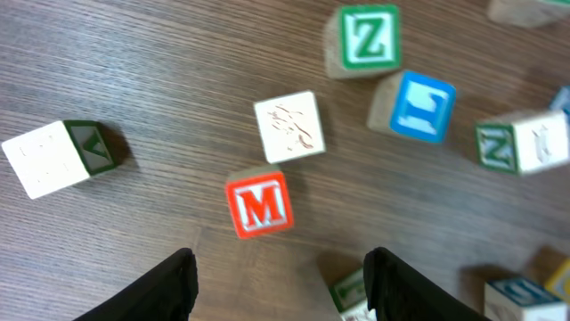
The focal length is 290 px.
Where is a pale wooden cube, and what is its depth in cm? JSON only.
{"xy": [56, 155], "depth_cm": 13.8}
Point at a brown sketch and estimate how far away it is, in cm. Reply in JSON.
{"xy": [283, 117], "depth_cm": 14.4}
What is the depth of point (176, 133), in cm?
17.0
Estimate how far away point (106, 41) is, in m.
0.16
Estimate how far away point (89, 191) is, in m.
0.17
